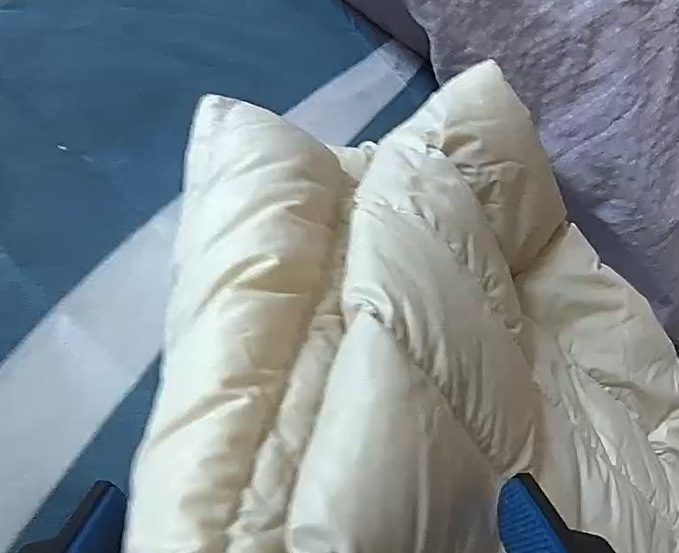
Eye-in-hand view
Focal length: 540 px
Comparing how far the cream quilted puffer jacket @ [389, 436] and pixel [215, 107] are from the camera, the nearer is the cream quilted puffer jacket @ [389, 436].
Of pixel [169, 147] and pixel [277, 436], the one nearer the lens is pixel [277, 436].
Out of pixel [345, 31] and pixel [72, 336], the one further from the camera is pixel [345, 31].
distance from pixel [215, 107] to the cream quilted puffer jacket @ [389, 436] is roughly 10.2 centimetres
Pixel [591, 134] sits 32.0 centimetres from the camera.
The Euclidean distance from pixel [169, 147] to pixel [591, 134] measures 27.5 centimetres.
The actual distance between pixel [345, 31] and pixel [277, 436] is close to 27.1 centimetres.
